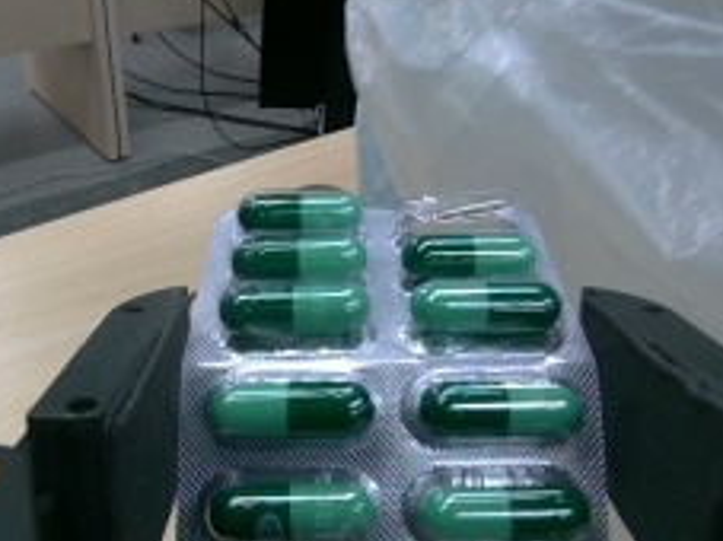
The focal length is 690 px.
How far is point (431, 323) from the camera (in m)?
0.082
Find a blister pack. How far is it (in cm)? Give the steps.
Position in the image: (396, 504)
Endpoints: (179, 429), (600, 429)
Size in the image = 600 - 179 = 421 px
Actual size ≈ 4.9 cm
Distance = focal length * actual size / size in the image = 690 * 4.9 / 421 = 8.0 cm
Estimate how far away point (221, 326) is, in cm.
8.7
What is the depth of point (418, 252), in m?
0.093
